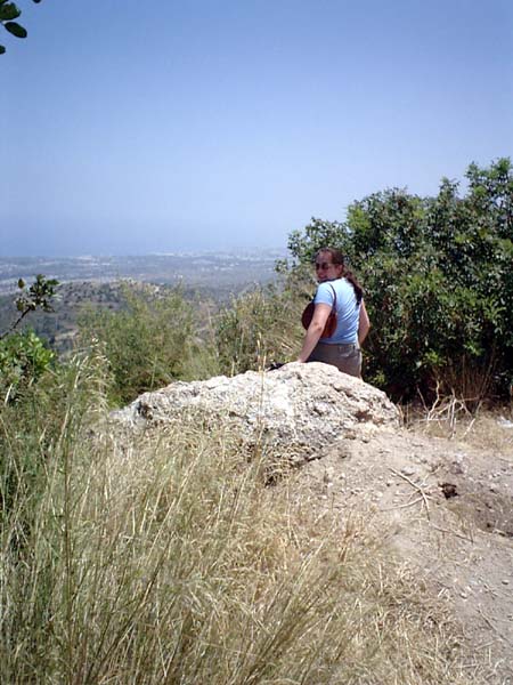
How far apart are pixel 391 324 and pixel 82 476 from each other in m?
4.87

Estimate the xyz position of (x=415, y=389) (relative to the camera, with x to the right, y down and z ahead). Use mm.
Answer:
(1789, 532, 7098)

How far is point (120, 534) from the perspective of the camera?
87.2 inches

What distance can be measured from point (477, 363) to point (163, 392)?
388cm

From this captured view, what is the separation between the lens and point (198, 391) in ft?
14.6

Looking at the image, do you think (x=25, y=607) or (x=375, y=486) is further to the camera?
(x=375, y=486)

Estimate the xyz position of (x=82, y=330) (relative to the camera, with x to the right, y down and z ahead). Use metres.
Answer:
(-2.13, -0.15, 7.73)

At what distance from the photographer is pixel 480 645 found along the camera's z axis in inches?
113

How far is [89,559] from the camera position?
211 cm

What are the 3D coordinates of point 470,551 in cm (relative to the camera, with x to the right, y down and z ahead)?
(118, 115, 347)

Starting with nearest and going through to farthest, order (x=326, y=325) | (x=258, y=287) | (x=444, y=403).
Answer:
1. (x=326, y=325)
2. (x=444, y=403)
3. (x=258, y=287)

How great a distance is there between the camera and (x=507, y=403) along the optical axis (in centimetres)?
671

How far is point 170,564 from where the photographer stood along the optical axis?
215 cm

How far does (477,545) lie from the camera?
355 cm

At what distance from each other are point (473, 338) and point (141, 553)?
5.22 metres

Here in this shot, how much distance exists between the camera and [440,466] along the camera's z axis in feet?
13.7

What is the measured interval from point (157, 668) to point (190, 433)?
161 centimetres

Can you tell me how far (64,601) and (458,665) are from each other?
5.71 ft

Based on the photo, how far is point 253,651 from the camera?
2.10 metres

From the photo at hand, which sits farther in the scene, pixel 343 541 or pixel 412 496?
pixel 412 496

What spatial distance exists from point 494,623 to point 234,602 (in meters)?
1.50

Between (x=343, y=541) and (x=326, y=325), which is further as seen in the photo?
(x=326, y=325)

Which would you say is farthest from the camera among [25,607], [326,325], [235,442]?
[326,325]
